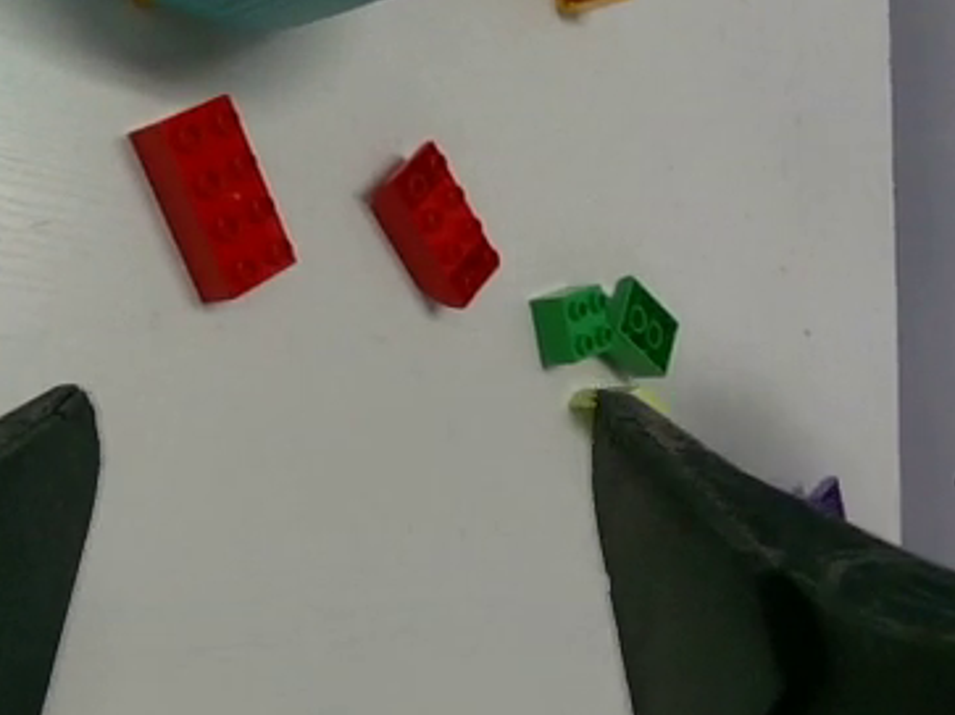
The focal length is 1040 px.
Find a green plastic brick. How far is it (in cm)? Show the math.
Pixel: (645, 332)
Edge pixels: (639, 375), (645, 291)
Size in the image = √((645 − 639)² + (375 − 291)²) = 84 px
True size ≈ 4.2 cm
Distance = focal length × true size / size in the image = 1040 × 4.2 / 84 = 52.0 cm
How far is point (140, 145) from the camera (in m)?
0.343
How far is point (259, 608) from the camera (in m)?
0.366
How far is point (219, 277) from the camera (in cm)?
34.7
